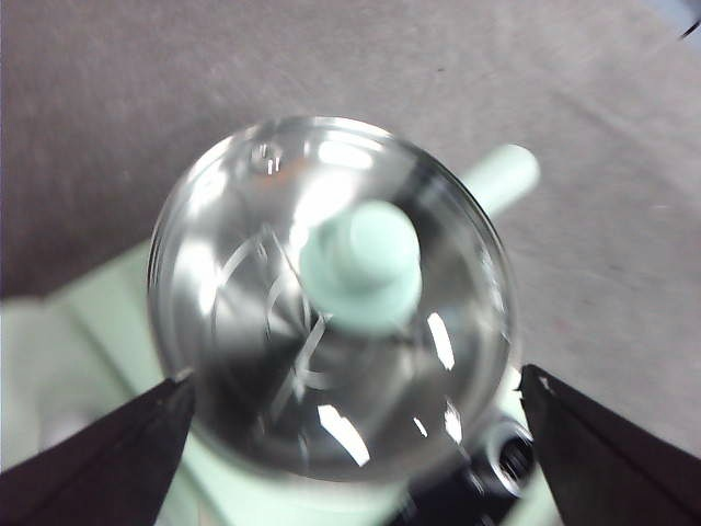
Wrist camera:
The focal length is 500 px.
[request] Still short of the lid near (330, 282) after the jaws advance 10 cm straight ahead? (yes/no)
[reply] No
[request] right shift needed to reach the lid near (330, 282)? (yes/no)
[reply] No
